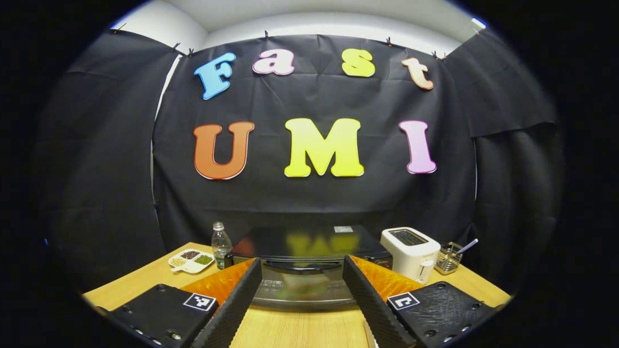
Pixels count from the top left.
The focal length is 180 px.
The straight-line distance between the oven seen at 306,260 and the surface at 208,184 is 635 millimeters.
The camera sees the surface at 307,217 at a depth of 705 millimeters.
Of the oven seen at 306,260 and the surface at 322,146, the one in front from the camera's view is the oven seen at 306,260.
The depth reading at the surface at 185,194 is 689 millimeters.
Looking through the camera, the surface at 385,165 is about 723 millimeters away.
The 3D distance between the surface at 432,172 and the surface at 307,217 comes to 619 millimeters.
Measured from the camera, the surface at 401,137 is 728 millimeters away.
